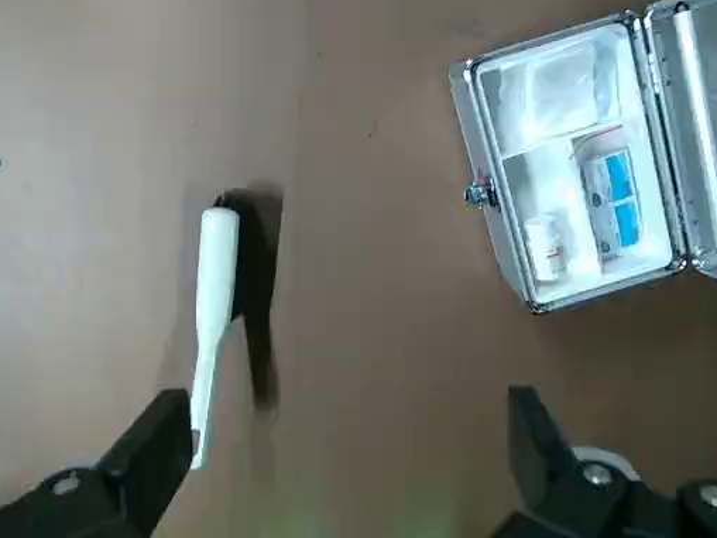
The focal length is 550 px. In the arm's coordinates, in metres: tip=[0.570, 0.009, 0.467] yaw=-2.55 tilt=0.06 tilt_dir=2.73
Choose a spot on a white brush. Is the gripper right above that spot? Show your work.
White brush: at (218, 256)
Going straight down, the gripper lands at: (364, 181)
Gap right in the picture ≈ -0.153 m
Gap up in the picture ≈ -0.067 m
Picture right, in the arm's axes = (cos(yaw), sin(yaw)) = (cos(-2.55), sin(-2.55)) = (-0.830, -0.558)
Picture up, in the arm's axes = (-sin(yaw), cos(yaw)) = (0.558, -0.830)
Move = gap right · picture right + gap up · picture up = -0.153 · (-0.830, -0.558) + (-0.067) · (0.558, -0.830) = (0.090, 0.141) m
Goal = tip + move = (0.570, 0.009) + (0.090, 0.141) = (0.660, 0.150) m
Length of the move = √(0.090² + 0.141²) = 0.167 m
Lined up (within 0.02 m)? 0.167 ≥ 0.02, so no
